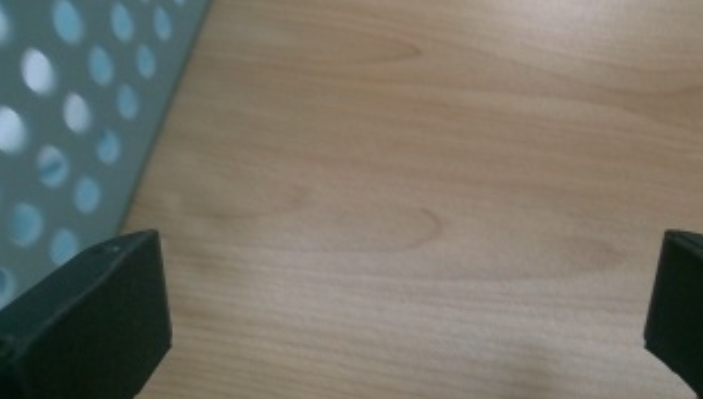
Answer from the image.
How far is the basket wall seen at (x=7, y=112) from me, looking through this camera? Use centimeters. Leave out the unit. 10
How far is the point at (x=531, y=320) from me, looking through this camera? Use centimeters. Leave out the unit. 13
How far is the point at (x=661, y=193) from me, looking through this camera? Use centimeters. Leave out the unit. 14
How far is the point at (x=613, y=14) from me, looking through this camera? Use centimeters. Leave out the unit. 17
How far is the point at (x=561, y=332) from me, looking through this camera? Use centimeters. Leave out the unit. 13
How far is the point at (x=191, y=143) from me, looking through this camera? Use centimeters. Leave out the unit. 16
